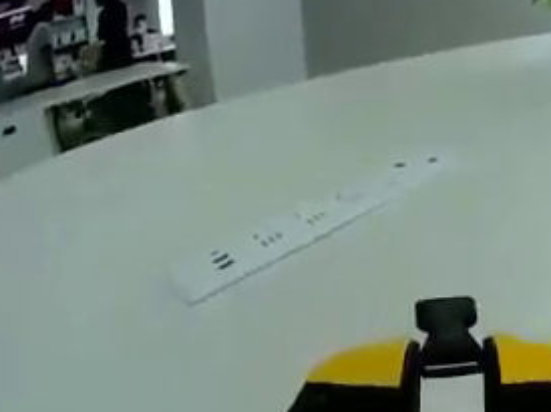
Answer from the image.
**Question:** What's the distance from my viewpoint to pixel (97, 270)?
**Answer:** Close to 32.6 centimeters.

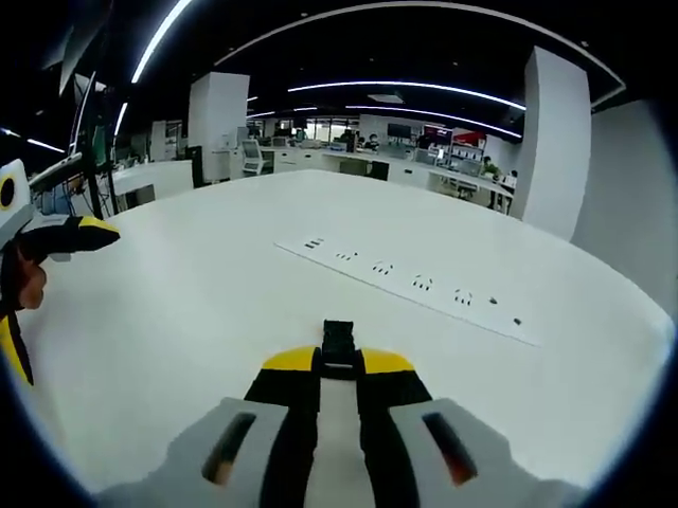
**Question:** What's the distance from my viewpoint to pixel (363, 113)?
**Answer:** Close to 452.2 centimeters.

